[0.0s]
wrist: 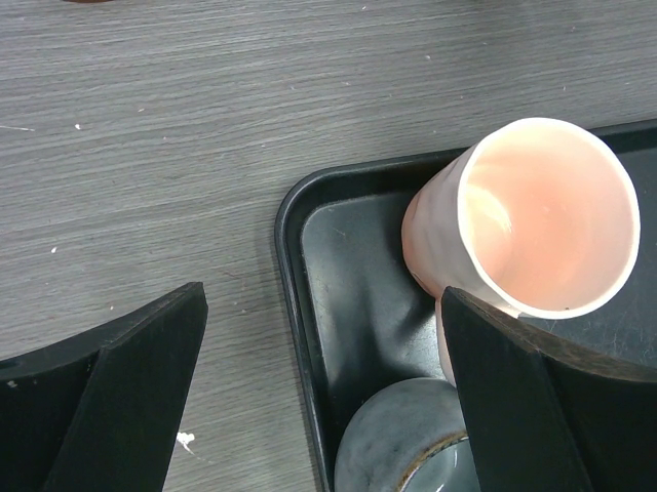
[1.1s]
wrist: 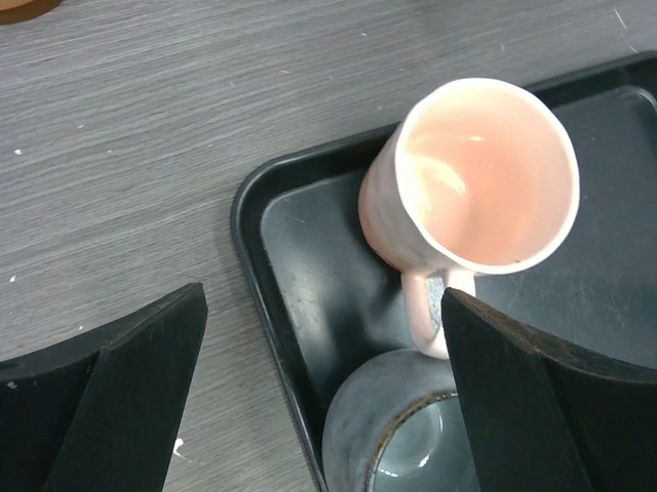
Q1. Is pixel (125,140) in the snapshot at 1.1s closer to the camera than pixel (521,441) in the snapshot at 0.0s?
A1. nope

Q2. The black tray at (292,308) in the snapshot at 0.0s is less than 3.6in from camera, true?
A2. nope

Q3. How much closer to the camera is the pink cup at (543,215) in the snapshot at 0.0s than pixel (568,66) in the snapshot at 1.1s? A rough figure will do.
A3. 3in

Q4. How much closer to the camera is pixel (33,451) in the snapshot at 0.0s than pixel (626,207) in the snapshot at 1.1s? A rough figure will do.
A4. 9in

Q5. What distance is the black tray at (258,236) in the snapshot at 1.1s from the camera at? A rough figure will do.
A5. ~9in

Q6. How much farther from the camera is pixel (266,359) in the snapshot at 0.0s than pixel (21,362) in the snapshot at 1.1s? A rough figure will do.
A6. 6in

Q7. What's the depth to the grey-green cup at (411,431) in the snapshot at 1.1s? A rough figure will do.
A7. ~9in

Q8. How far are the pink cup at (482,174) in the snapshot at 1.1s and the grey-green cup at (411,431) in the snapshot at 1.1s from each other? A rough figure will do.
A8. ~6in

